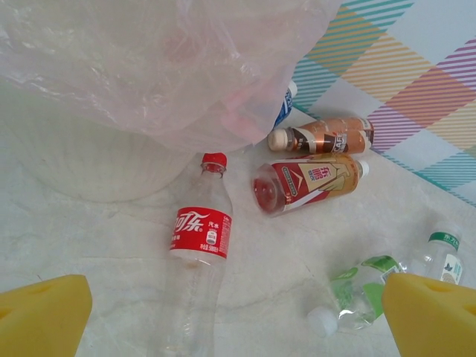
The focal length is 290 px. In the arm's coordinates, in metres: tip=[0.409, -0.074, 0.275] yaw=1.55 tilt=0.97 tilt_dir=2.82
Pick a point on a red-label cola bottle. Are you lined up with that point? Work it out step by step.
Red-label cola bottle: pixel (198, 238)
Going straight down, the gripper lands at: (138, 311)
Offset right in the image ≈ 0.043 m
Offset up in the image ≈ 0.066 m
Image right, in the arm's axes = (cos(yaw), sin(yaw)) = (cos(1.55), sin(1.55)) = (0.021, 1.000)
Image up, in the arm's axes = (-sin(yaw), cos(yaw)) = (-1.000, 0.021)
Move = offset right × image right + offset up × image up = 0.043 × (0.021, 1.000) + 0.066 × (-1.000, 0.021) = (-0.065, 0.044) m
Target = tip + move = (0.409, -0.074) + (-0.065, 0.044) = (0.344, -0.030) m
Length of the move = √((-0.065)² + 0.044²) = 0.078 m
Lined up (within 0.02 m)? 0.078 ≥ 0.02, so no
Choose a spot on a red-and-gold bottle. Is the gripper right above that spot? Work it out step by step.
Red-and-gold bottle: pixel (312, 181)
Going straight down, the gripper lands at: (138, 311)
Offset right in the image ≈ 0.184 m
Offset up in the image ≈ 0.150 m
Image right, in the arm's axes = (cos(yaw), sin(yaw)) = (cos(1.55), sin(1.55)) = (0.021, 1.000)
Image up, in the arm's axes = (-sin(yaw), cos(yaw)) = (-1.000, 0.021)
Move = offset right × image right + offset up × image up = 0.184 × (0.021, 1.000) + 0.150 × (-1.000, 0.021) = (-0.146, 0.187) m
Target = tip + move = (0.409, -0.074) + (-0.146, 0.187) = (0.263, 0.113) m
Length of the move = √((-0.146)² + 0.187²) = 0.237 m
Lined up (within 0.02 m)? 0.237 ≥ 0.02, so no
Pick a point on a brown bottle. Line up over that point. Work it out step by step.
Brown bottle: pixel (327, 136)
Going straight down, the gripper lands at: (138, 311)
Offset right in the image ≈ 0.231 m
Offset up in the image ≈ 0.236 m
Image right, in the arm's axes = (cos(yaw), sin(yaw)) = (cos(1.55), sin(1.55)) = (0.021, 1.000)
Image up, in the arm's axes = (-sin(yaw), cos(yaw)) = (-1.000, 0.021)
Move = offset right × image right + offset up × image up = 0.231 × (0.021, 1.000) + 0.236 × (-1.000, 0.021) = (-0.231, 0.236) m
Target = tip + move = (0.409, -0.074) + (-0.231, 0.236) = (0.178, 0.162) m
Length of the move = √((-0.231)² + 0.236²) = 0.330 m
Lined up before the move (within 0.02 m)? 0.330 ≥ 0.02, so no
